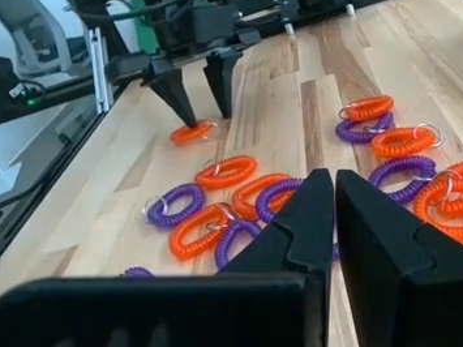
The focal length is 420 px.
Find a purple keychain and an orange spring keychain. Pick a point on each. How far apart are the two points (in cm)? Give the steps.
Purple keychain: pixel (155, 210), depth: about 38.3 cm
Orange spring keychain: pixel (222, 175), depth: about 40.9 cm
Offset in the image plane: about 6.3 cm
Depth offset = 40.9 - 38.3 = 2.6 cm
Total distance = sqrt(offset in the image plane^2 + depth offset^2) = sqrt(6.3^2 + 2.6^2) = 6.8 cm
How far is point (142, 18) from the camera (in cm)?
47.9
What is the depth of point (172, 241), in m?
0.340
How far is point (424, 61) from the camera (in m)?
0.479
